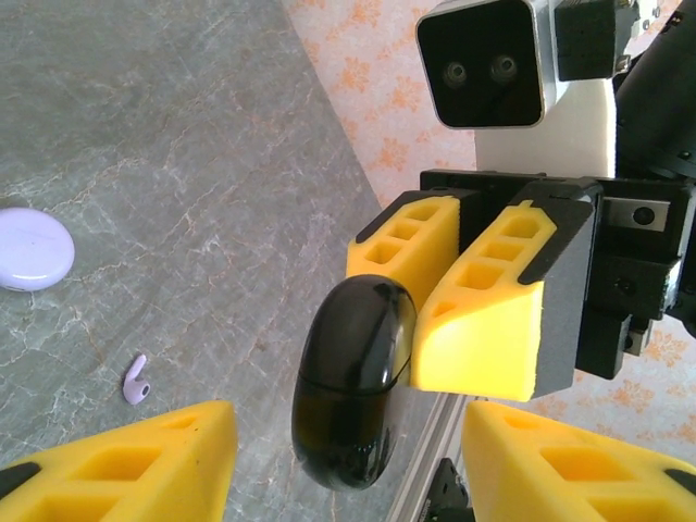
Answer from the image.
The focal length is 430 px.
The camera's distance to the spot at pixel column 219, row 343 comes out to 348mm.
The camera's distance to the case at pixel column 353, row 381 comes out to 83mm.
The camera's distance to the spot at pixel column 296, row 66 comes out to 604mm.
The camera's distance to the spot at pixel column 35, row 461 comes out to 64mm.
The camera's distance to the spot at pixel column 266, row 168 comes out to 474mm.
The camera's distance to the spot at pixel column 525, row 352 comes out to 107mm.
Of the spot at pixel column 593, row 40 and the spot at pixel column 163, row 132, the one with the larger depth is the spot at pixel column 163, row 132.
